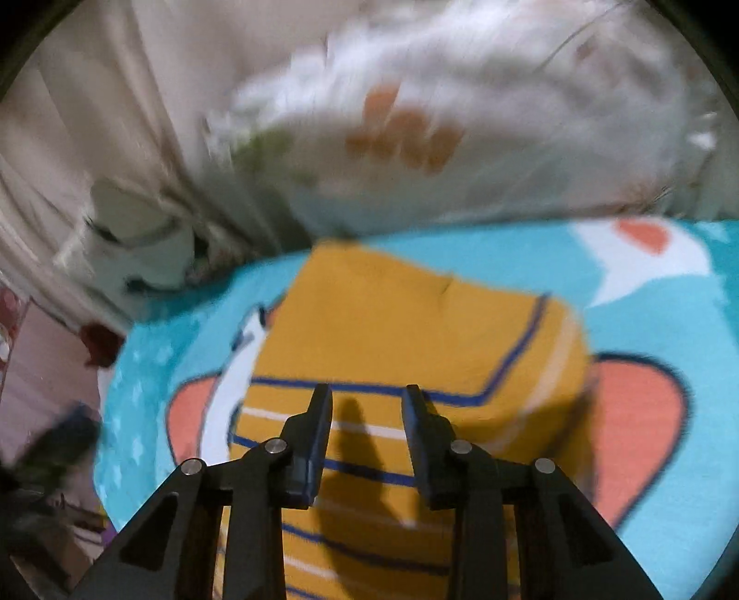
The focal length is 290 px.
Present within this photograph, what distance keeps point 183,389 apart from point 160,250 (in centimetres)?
18.6

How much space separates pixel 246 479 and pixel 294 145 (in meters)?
0.218

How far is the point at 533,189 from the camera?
17.8cm

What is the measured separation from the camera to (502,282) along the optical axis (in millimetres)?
202

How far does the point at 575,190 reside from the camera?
163 millimetres

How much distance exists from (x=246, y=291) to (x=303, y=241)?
111mm

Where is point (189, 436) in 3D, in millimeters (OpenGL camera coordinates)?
(-206, -140, -268)

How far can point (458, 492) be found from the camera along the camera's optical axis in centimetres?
6.2

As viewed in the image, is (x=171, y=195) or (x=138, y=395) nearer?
(x=171, y=195)

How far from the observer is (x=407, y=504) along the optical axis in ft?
0.355

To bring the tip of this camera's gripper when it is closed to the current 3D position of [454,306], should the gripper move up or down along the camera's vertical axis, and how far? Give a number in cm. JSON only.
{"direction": "up", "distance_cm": 4.3}

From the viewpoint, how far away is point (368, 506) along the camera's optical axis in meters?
0.113

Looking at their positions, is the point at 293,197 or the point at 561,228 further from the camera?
the point at 293,197

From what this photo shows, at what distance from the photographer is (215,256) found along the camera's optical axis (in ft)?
1.215

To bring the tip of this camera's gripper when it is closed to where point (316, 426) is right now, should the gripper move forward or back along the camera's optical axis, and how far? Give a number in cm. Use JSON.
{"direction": "back", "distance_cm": 4.1}

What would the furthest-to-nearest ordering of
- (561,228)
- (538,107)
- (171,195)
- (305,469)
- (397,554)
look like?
(171,195), (561,228), (538,107), (397,554), (305,469)

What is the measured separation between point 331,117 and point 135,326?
673mm

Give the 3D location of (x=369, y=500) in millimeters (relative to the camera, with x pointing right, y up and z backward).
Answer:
(2, -87, -115)

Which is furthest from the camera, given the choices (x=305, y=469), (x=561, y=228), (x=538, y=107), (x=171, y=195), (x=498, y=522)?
(x=171, y=195)

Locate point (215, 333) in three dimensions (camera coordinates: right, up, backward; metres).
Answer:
(-0.197, -0.021, -0.339)

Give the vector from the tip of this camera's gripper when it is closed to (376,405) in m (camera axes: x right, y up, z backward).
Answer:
(0.005, -0.010, -0.015)

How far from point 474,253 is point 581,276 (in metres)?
0.094

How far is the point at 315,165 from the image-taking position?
206 millimetres

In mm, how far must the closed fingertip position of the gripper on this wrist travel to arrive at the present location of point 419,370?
34

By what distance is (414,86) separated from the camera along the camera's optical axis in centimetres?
13.4

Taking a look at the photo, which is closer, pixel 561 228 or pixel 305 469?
pixel 305 469

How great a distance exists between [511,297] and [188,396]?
1.196 ft
